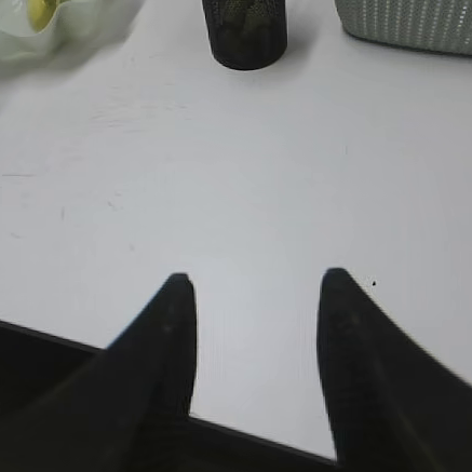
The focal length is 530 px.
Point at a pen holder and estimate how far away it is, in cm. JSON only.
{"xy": [240, 13], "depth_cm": 46.0}
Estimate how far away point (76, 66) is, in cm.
52.2
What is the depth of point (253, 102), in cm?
47.4
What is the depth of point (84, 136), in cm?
46.4
